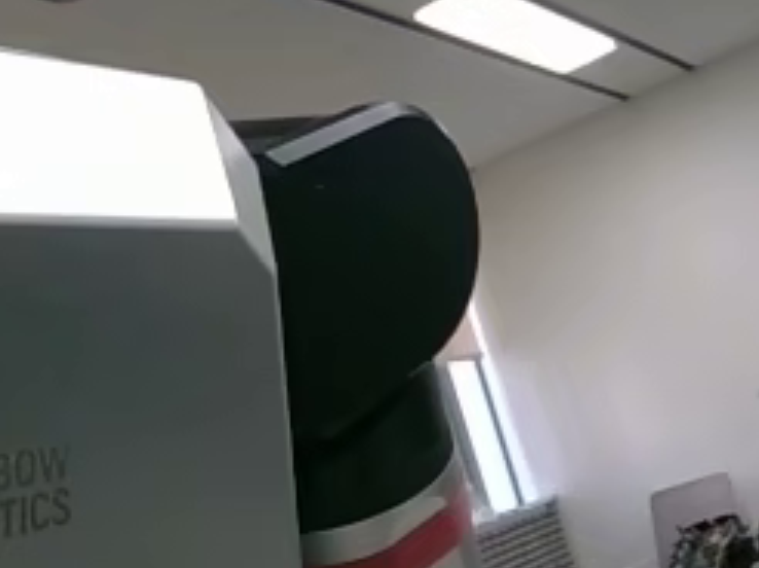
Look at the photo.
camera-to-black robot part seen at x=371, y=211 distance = 40 cm
